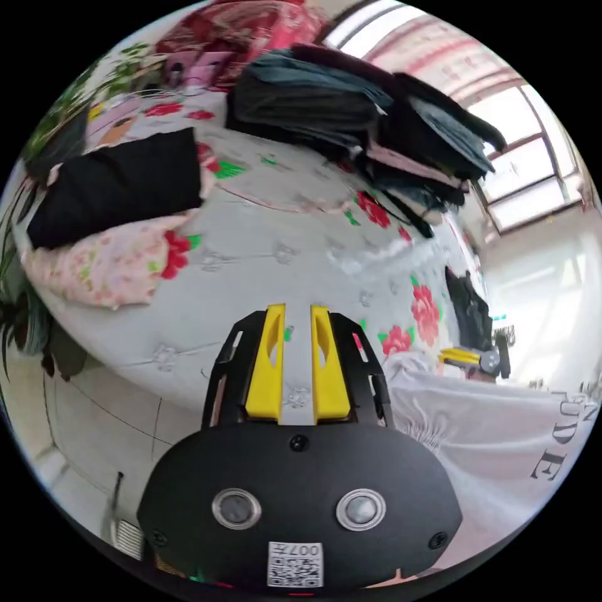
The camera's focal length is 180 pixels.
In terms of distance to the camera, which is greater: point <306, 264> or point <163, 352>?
Point <306, 264>.
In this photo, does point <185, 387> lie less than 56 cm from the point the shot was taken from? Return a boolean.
True
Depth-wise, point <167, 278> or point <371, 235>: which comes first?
Point <167, 278>.
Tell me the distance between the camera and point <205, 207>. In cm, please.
30.2 cm.
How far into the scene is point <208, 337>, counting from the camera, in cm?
26.1 cm.
